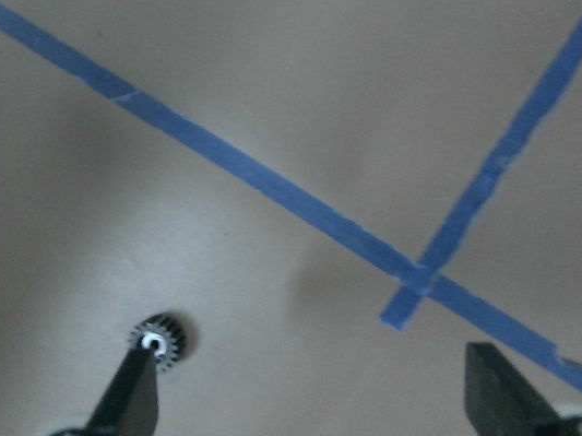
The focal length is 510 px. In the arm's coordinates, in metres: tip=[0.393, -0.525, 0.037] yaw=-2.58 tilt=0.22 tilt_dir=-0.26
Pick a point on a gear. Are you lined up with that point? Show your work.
Gear: at (162, 334)
Going straight down, the gripper lands at: (315, 325)
Error right in the picture ≈ -0.061 m
Error up in the picture ≈ -0.003 m
Picture right, in the arm's axes = (cos(yaw), sin(yaw)) = (cos(-2.58), sin(-2.58)) = (-0.846, -0.533)
Picture up, in the arm's axes = (-sin(yaw), cos(yaw)) = (0.533, -0.846)
Move = error right × picture right + error up × picture up = -0.061 × (-0.846, -0.533) + (-0.003) × (0.533, -0.846) = (0.050, 0.035) m
Target = tip + move = (0.393, -0.525) + (0.050, 0.035) = (0.443, -0.490) m
Distance to move = √(0.050² + 0.035²) = 0.061 m
Lined up (within 0.02 m)? 0.061 ≥ 0.02, so no
